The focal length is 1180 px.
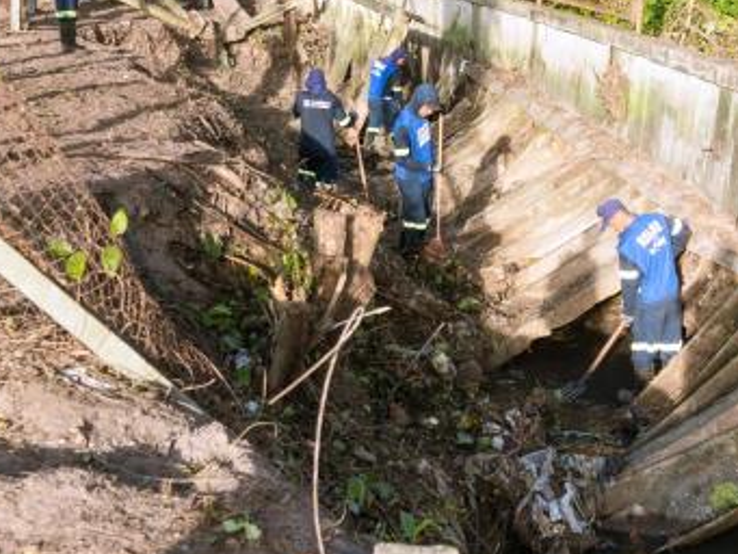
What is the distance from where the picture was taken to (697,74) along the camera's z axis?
785 cm

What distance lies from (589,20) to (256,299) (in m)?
4.59

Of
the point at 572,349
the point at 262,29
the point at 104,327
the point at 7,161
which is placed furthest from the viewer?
the point at 262,29

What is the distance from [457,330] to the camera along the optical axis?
25.9 ft

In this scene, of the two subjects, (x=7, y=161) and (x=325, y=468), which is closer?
(x=325, y=468)

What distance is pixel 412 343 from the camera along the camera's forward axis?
296 inches

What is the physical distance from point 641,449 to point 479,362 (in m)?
1.41

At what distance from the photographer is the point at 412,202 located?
9.20m

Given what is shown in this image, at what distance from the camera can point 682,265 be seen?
7.68 m

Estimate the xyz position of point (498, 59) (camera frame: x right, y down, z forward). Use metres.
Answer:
(1.32, -2.21, 11.80)

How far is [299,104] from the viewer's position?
9999 millimetres

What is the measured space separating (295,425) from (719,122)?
373cm

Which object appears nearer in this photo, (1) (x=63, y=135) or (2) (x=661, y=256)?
(2) (x=661, y=256)

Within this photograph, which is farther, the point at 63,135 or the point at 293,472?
the point at 63,135

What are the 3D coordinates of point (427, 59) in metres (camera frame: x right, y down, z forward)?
(0.70, -2.60, 13.92)

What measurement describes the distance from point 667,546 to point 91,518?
11.4ft

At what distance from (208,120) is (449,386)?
3906 mm

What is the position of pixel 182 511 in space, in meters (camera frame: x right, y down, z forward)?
(-0.59, 0.74, 3.86)

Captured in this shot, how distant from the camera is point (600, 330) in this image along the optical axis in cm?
870

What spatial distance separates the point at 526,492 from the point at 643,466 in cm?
69

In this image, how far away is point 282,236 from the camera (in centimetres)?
737

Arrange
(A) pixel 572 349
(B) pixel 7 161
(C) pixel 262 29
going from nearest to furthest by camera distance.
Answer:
(B) pixel 7 161
(A) pixel 572 349
(C) pixel 262 29

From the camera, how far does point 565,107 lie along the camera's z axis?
10152 mm
